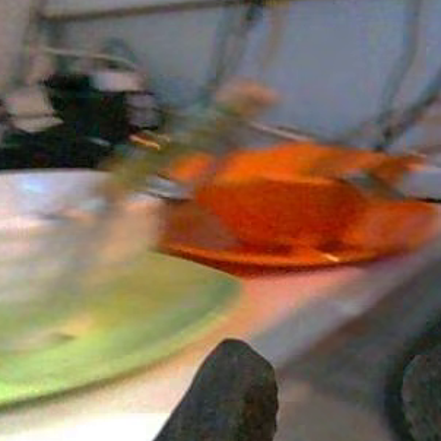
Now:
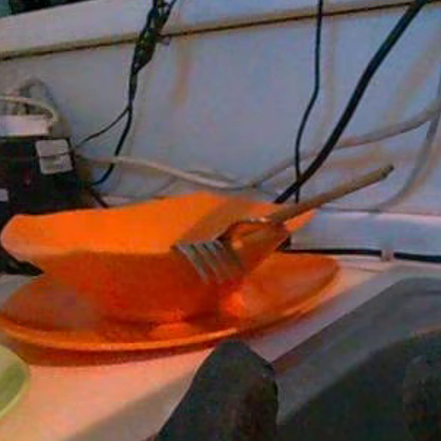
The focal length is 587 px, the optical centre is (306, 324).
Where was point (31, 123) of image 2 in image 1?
[125, 79]
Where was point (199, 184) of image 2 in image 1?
[284, 138]
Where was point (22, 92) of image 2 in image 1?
[107, 51]
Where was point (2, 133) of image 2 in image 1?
[95, 86]
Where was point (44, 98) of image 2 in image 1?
[127, 56]
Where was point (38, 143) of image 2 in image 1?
[128, 97]
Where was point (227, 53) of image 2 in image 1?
[320, 16]
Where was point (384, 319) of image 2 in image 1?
out of view
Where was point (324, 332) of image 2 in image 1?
[434, 261]
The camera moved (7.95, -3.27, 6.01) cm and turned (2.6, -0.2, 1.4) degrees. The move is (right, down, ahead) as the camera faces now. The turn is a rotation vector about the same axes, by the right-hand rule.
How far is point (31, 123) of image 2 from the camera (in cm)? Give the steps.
In image 1: (125, 79)
Lens distortion: small
Without the rotation = (125, 79) rotated by (-2.6, 0.2, -1.4) degrees = (125, 114)
Shift in x = 125 - 31 = 94 px
Pixels from centre = 125 - 306 = -181 px
Depth = (focal length · move right - pixels from centre · move ahead) / shift = (587 · 7.95 - (-181) · 6.01) / 94 = (4666.65 - (-1087.81)) / 94 = 5754.46 / 94 = 61.2 cm
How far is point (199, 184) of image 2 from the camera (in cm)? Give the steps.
In image 1: (284, 138)
Lens distortion: small
Without the rotation = (284, 138) rotated by (-2.6, 0.2, -1.4) degrees = (282, 167)
Shift in x = 282 - 199 = 83 px
Pixels from centre = 282 - 306 = -24 px
Depth = (focal length · move right - pixels from centre · move ahead) / shift = (587 · 7.95 - (-24) · 6.01) / 83 = (4666.65 - (-144.24)) / 83 = 4810.89 / 83 = 58.0 cm
